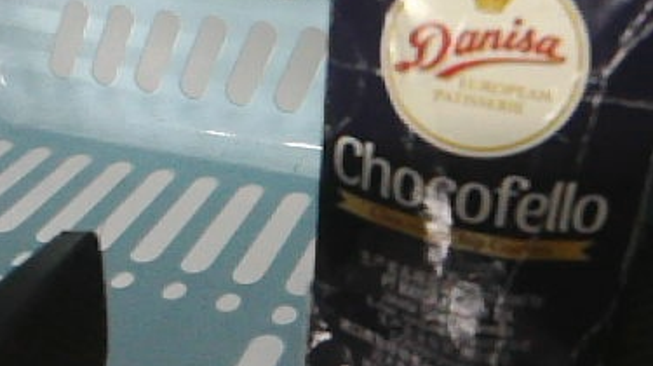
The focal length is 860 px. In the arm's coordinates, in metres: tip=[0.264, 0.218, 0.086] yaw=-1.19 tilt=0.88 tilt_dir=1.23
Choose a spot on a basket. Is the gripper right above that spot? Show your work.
Basket: pixel (54, 33)
Spot straight below the gripper: (348, 287)
Offset right in the picture: about -0.201 m
Offset up in the picture: about 0.073 m
Picture right, in the arm's axes = (cos(yaw), sin(yaw)) = (cos(-1.19), sin(-1.19)) = (0.372, -0.928)
Picture up, in the arm's axes = (-sin(yaw), cos(yaw)) = (0.928, 0.372)
Move = offset right * picture right + offset up * picture up = -0.201 * (0.372, -0.928) + 0.073 * (0.928, 0.372) = (-0.007, 0.214) m
New position = tip + move = (0.264, 0.218) + (-0.007, 0.214) = (0.257, 0.432) m
Distance to move = sqrt((-0.007)^2 + 0.214^2) = 0.214 m
Lined up (within 0.02 m)? 0.214 >= 0.02, so no
